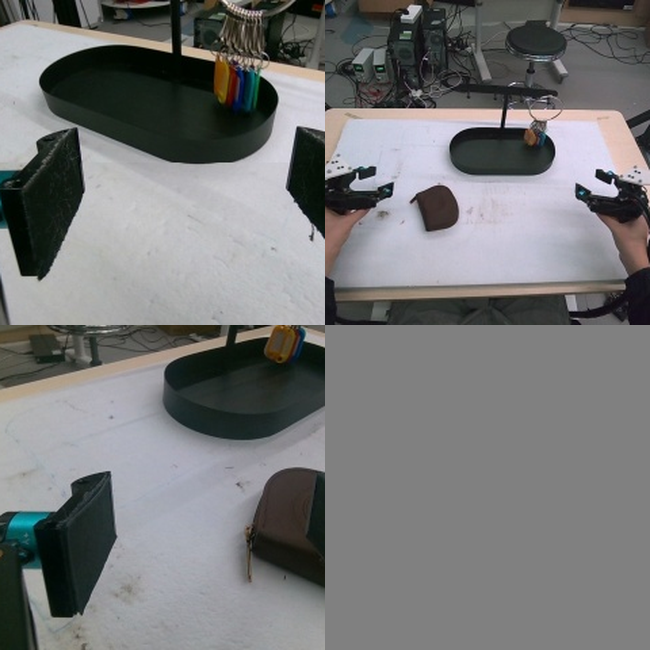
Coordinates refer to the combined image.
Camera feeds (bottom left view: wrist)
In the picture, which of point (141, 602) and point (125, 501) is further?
point (125, 501)

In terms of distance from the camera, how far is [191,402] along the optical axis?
287 mm

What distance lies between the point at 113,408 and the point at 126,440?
64 mm

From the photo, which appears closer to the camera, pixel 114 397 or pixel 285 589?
pixel 285 589

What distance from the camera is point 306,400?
310mm

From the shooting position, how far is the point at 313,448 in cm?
28.8

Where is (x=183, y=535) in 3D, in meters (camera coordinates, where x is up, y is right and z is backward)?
(-0.034, 0.015, -0.208)

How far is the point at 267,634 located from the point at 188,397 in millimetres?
273

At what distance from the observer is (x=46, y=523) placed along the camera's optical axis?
73 mm

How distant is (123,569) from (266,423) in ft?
0.652

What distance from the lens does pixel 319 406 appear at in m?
0.343

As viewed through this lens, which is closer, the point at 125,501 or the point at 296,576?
the point at 296,576

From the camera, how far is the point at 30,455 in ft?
0.879

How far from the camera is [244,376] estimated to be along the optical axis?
40.7 centimetres

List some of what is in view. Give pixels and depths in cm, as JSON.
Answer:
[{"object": "pouch", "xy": [283, 522], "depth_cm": 18.4}]

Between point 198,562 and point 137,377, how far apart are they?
0.287m

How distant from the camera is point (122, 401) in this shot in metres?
0.344

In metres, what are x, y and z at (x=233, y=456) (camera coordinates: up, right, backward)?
(0.029, 0.068, -0.274)
